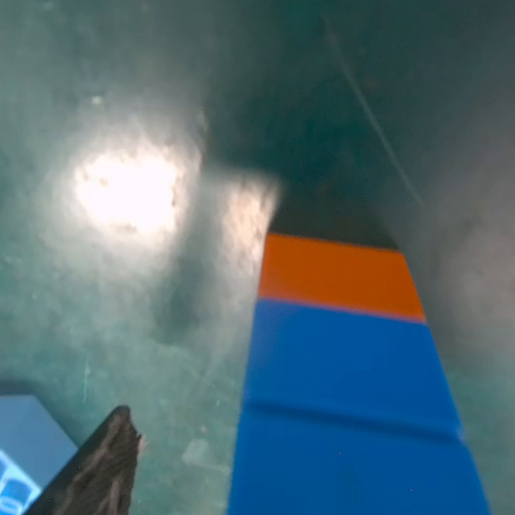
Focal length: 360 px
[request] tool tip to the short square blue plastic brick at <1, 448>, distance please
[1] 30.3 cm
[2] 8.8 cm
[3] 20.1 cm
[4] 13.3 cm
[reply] [2] 8.8 cm
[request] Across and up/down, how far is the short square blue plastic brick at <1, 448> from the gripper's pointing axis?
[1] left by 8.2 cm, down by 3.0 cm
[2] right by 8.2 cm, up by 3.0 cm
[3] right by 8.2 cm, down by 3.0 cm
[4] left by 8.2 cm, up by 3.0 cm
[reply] [1] left by 8.2 cm, down by 3.0 cm
